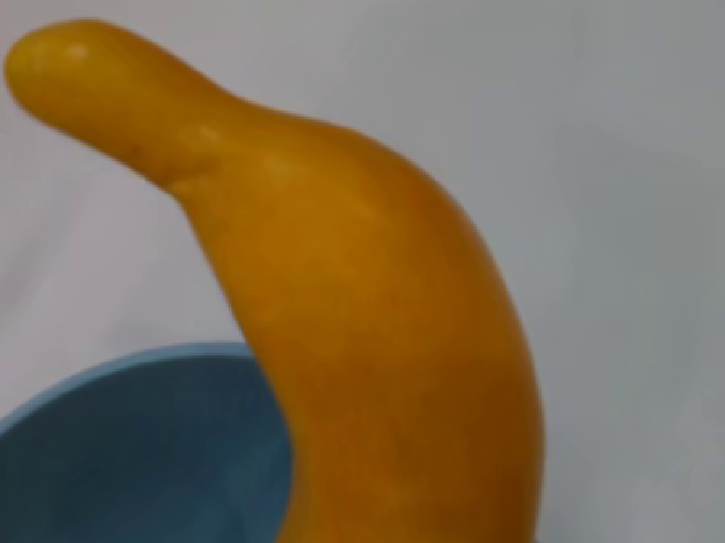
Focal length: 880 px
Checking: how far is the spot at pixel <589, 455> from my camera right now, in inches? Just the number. 10.8
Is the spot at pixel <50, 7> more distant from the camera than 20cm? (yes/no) yes
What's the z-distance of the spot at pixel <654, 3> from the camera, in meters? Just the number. 0.354
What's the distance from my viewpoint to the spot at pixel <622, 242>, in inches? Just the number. 12.1
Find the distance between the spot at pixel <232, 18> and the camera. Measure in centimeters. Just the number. 41.7
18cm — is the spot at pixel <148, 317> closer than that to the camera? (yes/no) no
